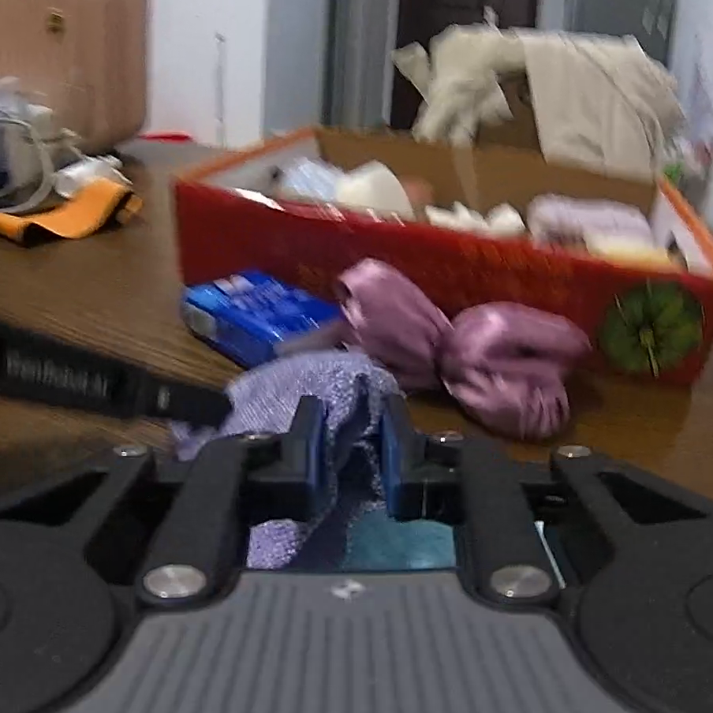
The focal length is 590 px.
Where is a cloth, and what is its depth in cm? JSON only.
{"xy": [504, 358], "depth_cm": 24.9}
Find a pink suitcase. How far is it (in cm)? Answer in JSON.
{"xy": [65, 27], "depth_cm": 56.5}
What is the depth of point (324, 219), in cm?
31.6
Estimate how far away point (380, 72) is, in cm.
454.1
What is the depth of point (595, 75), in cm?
102.6
